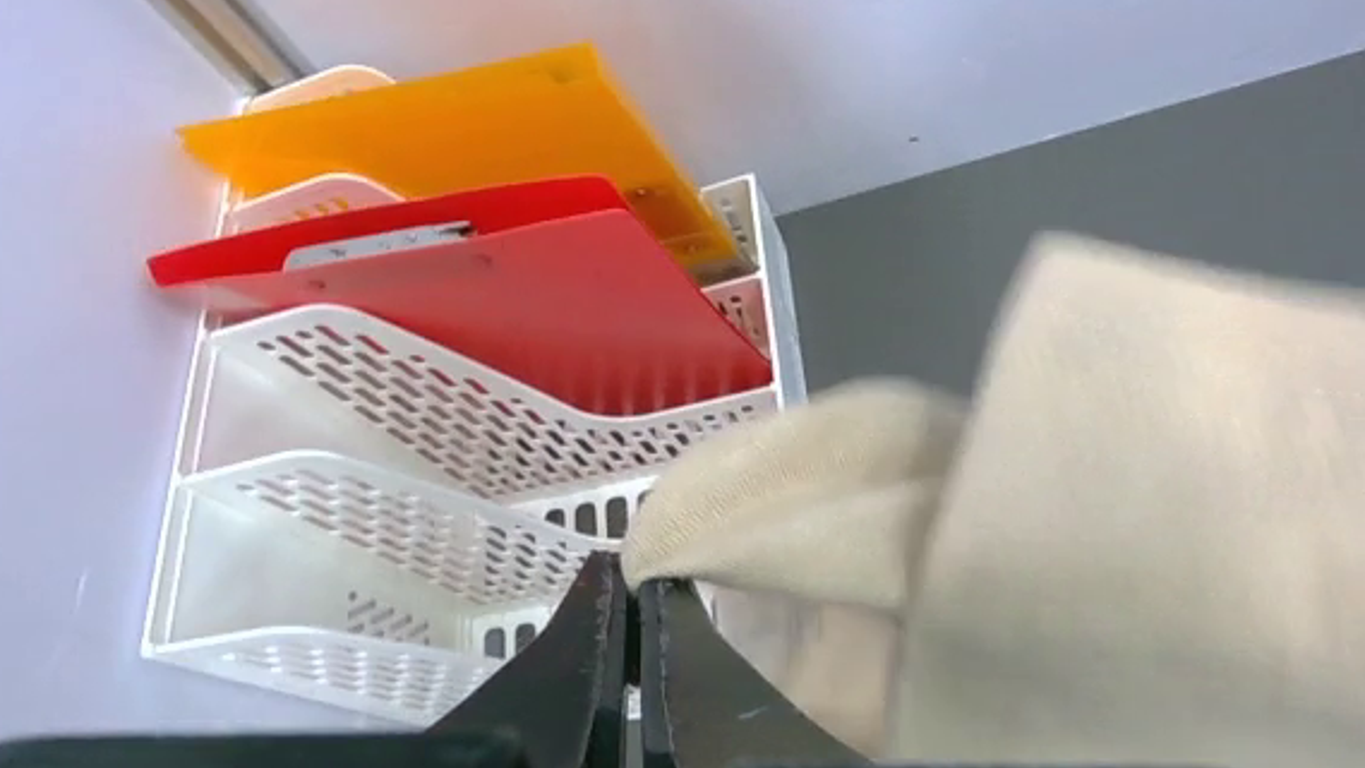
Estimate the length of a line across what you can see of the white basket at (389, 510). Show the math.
Actual size: about 34.0 cm
Opposite edges: (159, 562), (790, 397)
Size in the image = sqrt((790 - 159)^2 + (562 - 397)^2) = 652 px
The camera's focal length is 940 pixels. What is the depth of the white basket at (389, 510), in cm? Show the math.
Distance = focal length * actual size / size in the image = 940 * 34.0 / 652 = 49.0 cm
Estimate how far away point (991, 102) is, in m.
0.61
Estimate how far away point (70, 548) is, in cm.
37.9
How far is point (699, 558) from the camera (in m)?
0.14
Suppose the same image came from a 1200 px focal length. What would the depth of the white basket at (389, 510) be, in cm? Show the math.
Distance = focal length * actual size / size in the image = 1200 * 34.0 / 652 = 62.6 cm
